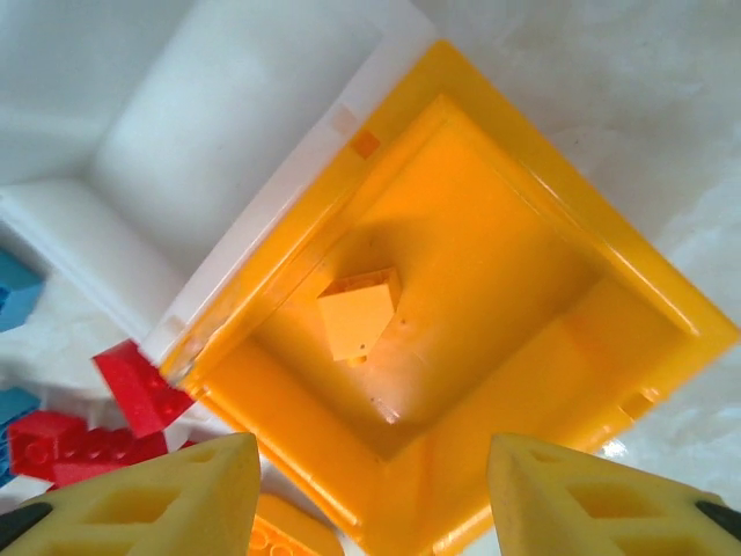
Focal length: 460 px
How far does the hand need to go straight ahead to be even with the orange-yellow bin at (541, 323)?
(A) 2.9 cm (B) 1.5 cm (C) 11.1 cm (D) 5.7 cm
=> C
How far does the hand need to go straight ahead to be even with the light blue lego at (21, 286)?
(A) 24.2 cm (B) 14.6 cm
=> B
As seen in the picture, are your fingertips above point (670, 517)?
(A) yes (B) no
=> A
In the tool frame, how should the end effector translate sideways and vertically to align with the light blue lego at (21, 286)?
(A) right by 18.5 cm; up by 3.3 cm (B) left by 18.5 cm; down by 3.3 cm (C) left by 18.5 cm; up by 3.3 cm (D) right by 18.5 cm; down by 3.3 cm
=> B
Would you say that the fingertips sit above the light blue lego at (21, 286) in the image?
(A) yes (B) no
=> B
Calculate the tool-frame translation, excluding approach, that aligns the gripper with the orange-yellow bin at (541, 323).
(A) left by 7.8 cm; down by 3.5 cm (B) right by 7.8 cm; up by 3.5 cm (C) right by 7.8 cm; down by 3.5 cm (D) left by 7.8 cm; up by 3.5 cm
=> C
